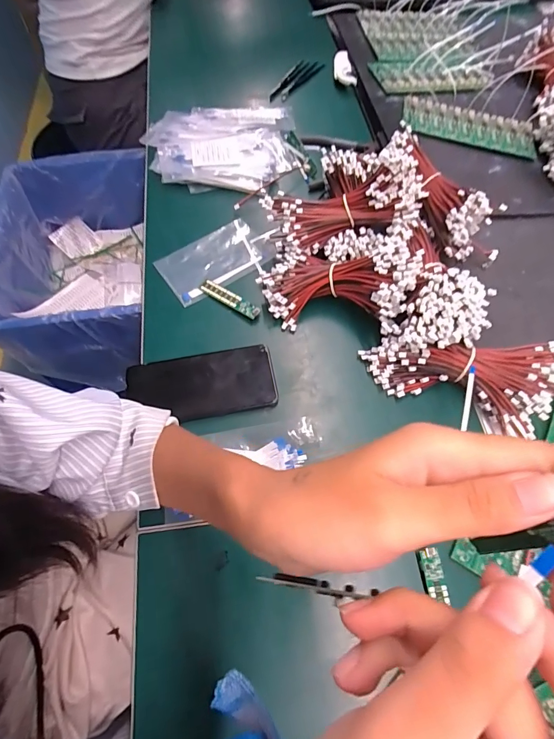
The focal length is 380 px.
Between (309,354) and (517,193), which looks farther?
(517,193)

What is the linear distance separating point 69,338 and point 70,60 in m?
0.54

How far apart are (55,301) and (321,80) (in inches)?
24.83

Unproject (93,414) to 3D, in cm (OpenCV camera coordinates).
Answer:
(-12.7, 3.1, 26.4)

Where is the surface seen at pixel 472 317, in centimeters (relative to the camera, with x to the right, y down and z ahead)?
(19.0, -5.1, 37.3)

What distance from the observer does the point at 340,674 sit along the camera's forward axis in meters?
0.12

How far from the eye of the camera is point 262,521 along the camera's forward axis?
14.4cm

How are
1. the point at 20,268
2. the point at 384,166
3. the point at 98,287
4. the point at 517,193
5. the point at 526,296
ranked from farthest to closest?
the point at 98,287, the point at 20,268, the point at 517,193, the point at 526,296, the point at 384,166

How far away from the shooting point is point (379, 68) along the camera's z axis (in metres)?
0.60

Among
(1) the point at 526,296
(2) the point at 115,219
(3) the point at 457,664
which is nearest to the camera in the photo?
(3) the point at 457,664

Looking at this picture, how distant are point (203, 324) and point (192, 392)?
8.6 cm

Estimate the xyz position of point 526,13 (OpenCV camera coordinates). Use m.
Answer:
(0.475, -0.680, 0.730)

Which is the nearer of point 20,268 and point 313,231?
point 313,231

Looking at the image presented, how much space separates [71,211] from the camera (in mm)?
838

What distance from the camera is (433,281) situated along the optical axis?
1.257 feet

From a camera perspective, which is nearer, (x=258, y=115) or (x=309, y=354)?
(x=309, y=354)

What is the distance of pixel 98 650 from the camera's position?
400mm

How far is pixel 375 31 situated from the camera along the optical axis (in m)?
0.67

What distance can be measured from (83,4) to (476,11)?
2.225 ft

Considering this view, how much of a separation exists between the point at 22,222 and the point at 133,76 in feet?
1.21

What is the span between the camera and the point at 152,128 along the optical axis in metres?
0.56

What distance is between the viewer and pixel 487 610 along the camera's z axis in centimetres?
10.5

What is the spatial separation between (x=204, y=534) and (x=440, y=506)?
0.28 metres
